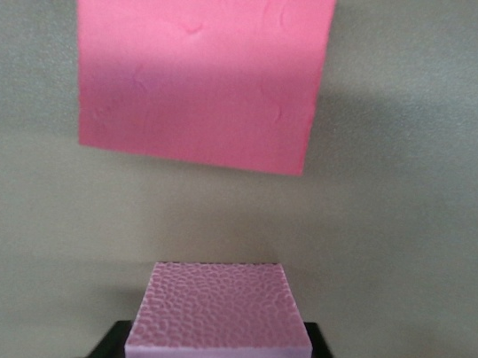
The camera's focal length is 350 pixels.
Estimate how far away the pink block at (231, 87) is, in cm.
8.7
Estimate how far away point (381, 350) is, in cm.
18.9
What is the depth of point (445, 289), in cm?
17.8
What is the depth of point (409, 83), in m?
0.14
